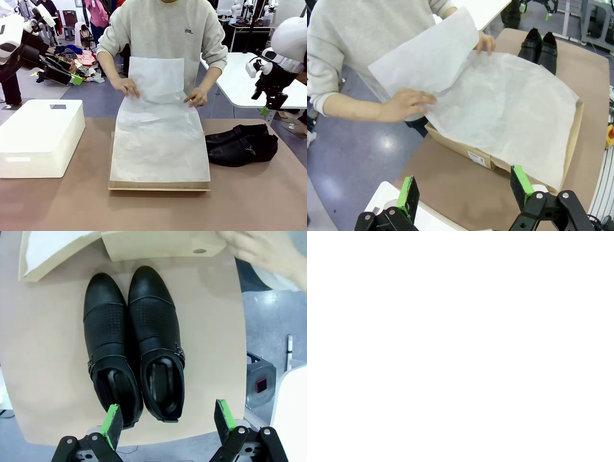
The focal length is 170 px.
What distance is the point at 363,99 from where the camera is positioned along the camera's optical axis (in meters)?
2.286

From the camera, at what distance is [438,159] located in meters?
0.559

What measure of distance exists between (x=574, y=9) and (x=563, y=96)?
10.246 ft

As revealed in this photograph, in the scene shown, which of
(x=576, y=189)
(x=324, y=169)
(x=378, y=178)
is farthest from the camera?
(x=324, y=169)

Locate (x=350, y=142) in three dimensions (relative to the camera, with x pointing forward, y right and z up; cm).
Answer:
(193.9, -143.2, -31.6)

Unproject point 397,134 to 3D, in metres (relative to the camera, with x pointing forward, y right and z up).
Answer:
(1.839, -0.699, -0.179)

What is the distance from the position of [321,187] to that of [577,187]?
267.3cm

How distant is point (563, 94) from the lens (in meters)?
0.496

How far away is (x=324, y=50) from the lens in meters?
0.351

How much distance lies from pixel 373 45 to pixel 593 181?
0.778 m

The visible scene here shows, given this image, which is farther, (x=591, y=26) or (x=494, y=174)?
(x=591, y=26)

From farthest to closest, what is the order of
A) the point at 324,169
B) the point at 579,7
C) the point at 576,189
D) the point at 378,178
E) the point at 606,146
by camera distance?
the point at 579,7, the point at 324,169, the point at 378,178, the point at 606,146, the point at 576,189

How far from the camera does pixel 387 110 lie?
0.403 meters

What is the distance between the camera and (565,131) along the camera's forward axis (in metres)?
0.460

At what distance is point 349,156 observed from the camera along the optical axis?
1.825 meters

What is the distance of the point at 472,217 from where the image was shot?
1.446 feet

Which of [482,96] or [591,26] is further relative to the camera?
[591,26]

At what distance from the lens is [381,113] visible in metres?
0.406

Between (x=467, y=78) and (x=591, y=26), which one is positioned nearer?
(x=467, y=78)

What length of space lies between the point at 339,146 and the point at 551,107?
2.465 metres

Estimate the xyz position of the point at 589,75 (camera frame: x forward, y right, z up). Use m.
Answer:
(0.592, 0.555, 0.185)

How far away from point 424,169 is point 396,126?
147.4 cm

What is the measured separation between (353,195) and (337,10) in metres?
1.884
